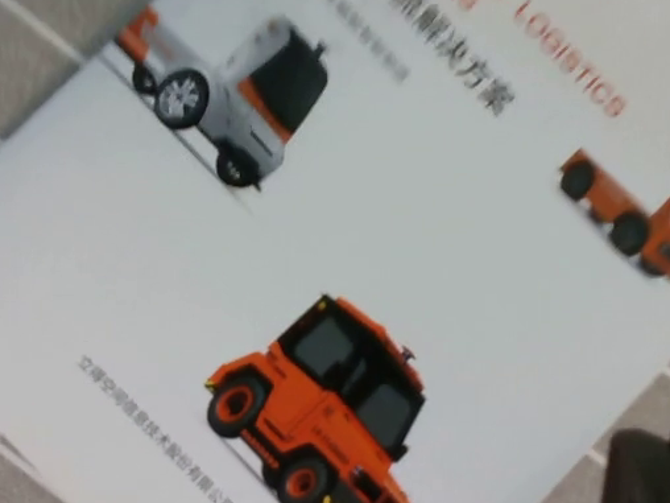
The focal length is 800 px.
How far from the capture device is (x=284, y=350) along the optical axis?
0.910ft

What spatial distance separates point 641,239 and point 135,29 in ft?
0.641

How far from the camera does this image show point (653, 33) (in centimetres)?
29.7

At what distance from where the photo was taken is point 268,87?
0.937 feet

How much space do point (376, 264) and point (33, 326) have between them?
4.67 inches

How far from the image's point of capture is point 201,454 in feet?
0.894

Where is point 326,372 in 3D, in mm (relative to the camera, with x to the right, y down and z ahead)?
(-3, 42, 278)

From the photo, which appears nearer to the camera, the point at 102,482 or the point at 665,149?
the point at 102,482

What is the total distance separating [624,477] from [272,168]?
0.642ft

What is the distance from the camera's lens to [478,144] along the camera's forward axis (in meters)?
0.289

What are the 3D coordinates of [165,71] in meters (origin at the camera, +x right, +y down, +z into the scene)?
(-0.059, -0.063, 0.284)

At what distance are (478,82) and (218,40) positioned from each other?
0.308 ft

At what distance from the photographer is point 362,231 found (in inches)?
11.16

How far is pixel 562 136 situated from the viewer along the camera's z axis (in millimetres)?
292

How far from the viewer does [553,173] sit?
29.1 centimetres

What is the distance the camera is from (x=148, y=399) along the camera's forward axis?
27.3 cm

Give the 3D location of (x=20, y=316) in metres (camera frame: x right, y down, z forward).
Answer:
(-0.106, 0.022, 0.273)

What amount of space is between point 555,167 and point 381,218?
2.61 inches

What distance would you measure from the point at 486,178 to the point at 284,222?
2.93 inches
